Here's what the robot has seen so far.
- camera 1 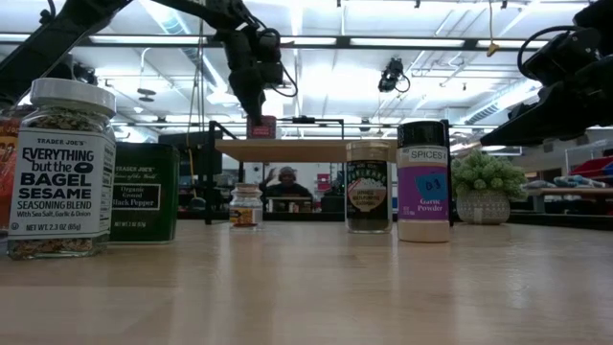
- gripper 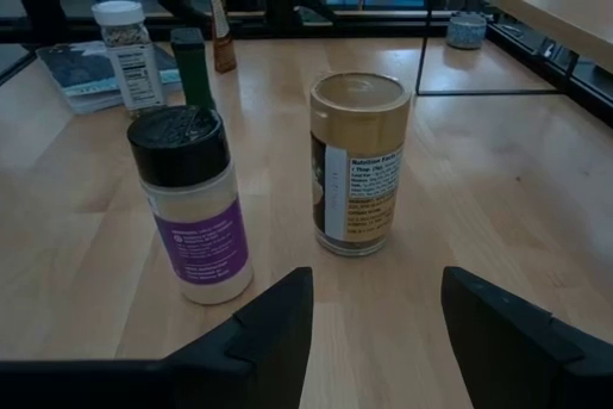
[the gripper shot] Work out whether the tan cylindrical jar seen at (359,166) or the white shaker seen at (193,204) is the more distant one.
the tan cylindrical jar
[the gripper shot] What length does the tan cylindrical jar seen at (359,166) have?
approximately 0.122 metres
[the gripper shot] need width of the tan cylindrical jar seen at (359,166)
approximately 0.055 metres
